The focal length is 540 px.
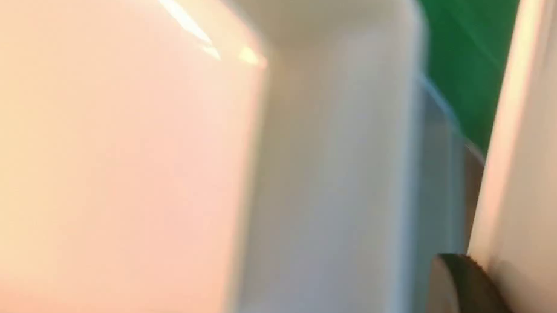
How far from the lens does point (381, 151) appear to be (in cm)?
41.2

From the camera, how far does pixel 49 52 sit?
0.926ft

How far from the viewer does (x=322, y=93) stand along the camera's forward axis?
45.2 cm

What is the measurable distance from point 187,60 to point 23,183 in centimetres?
13.3

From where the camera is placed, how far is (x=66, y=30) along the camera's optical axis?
0.29 metres

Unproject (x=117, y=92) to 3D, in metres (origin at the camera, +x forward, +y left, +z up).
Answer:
(0.311, 0.092, 0.036)

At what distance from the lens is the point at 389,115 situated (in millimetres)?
422

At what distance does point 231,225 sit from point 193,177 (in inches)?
1.85

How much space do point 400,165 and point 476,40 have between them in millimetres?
196

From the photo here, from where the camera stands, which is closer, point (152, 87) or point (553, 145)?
point (553, 145)

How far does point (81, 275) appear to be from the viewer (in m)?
0.28

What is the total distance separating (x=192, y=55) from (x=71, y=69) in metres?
0.09

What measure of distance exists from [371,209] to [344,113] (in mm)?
84

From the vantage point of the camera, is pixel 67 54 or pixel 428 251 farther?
pixel 428 251

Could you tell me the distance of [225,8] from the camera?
1.289 feet

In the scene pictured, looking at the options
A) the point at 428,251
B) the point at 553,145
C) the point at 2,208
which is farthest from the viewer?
the point at 428,251

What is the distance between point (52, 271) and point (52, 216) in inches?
1.05

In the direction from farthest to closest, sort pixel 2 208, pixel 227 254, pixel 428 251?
pixel 428 251 > pixel 227 254 > pixel 2 208

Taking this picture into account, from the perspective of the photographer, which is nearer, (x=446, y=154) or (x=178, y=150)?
(x=178, y=150)

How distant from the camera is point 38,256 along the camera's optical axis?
266mm

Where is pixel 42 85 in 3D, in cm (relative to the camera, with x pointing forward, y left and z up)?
(27.8, 11.9, 3.6)

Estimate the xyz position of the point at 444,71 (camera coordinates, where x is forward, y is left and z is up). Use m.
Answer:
(0.575, -0.176, 0.090)

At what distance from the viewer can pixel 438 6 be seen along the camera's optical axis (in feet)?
1.62
